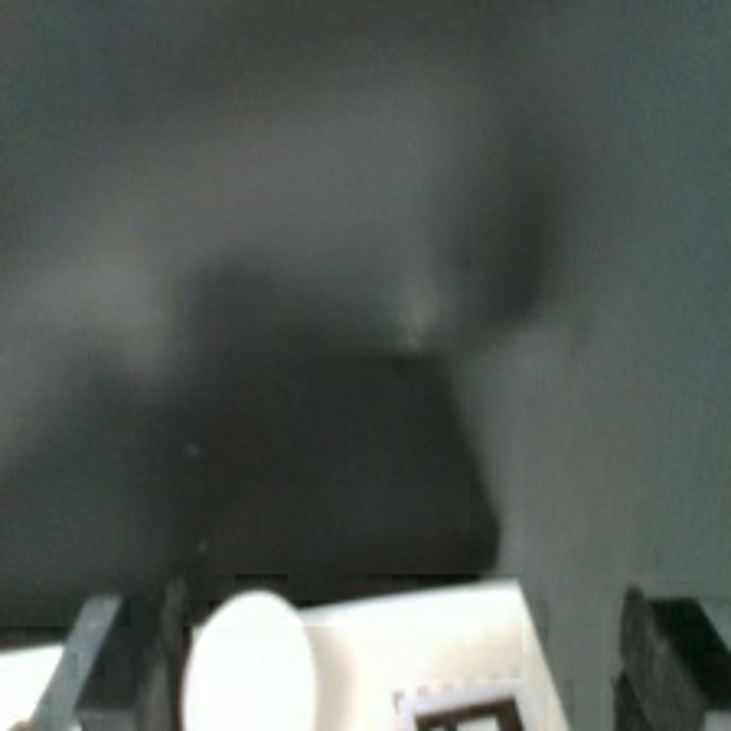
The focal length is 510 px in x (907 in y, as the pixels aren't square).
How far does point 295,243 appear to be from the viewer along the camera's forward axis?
0.290ft

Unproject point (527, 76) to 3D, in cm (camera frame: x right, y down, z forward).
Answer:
(2.7, -2.7, 8.9)

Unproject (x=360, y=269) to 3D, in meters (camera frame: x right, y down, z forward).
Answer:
(-0.002, -0.009, 0.092)

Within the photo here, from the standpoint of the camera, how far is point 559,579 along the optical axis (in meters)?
0.125

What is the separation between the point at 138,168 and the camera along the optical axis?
0.080m

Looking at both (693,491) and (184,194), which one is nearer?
(184,194)

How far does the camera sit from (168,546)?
10.0 cm

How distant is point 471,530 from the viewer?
0.115m

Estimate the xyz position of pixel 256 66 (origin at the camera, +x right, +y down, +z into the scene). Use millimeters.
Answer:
(-18, -25, 80)

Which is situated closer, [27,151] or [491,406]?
[27,151]

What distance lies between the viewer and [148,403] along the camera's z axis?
3.58 inches

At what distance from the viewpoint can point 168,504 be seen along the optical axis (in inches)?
3.83

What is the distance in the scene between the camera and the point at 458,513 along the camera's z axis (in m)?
0.113

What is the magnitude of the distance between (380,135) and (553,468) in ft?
0.196

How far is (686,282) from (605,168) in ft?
0.090

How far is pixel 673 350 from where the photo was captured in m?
0.113

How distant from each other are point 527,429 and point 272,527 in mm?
55

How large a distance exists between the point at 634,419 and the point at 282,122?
0.086 m

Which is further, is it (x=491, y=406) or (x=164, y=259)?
(x=491, y=406)

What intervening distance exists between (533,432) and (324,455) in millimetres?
45

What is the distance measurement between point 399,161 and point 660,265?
0.190ft
